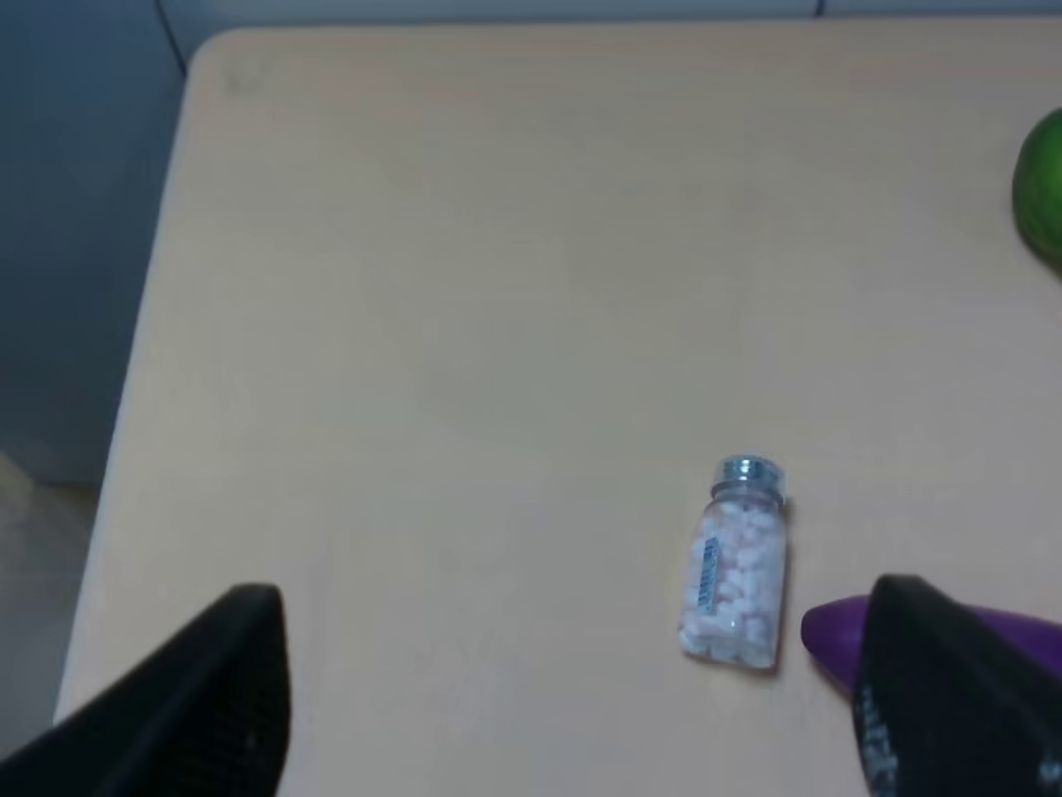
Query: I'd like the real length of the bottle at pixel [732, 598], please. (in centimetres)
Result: It measures roughly 8.4 cm.
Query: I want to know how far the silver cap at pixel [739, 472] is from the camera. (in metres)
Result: Around 0.420 m.
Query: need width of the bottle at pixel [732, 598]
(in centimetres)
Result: Just about 3.6 cm.
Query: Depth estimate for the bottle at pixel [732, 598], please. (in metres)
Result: Roughly 0.395 m from the viewpoint.
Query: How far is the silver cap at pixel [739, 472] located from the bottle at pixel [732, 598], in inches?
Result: Roughly 2.1 in in a straight line.
